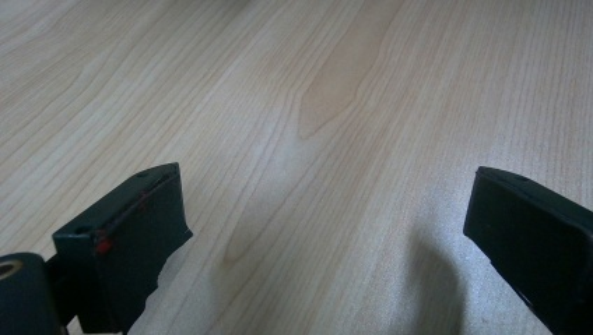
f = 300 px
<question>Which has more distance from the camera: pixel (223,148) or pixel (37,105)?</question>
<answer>Pixel (37,105).</answer>
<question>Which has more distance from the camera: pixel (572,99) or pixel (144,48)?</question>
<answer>Pixel (144,48).</answer>
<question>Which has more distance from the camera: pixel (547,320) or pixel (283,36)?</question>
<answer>Pixel (283,36).</answer>
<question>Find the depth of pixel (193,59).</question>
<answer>Looks like 16.3 cm.</answer>
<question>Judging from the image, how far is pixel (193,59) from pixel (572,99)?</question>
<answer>They're about 18.2 cm apart.</answer>
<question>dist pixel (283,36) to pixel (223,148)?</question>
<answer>About 7.7 cm.</answer>
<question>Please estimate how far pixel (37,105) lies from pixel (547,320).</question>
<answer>About 21.7 cm.</answer>
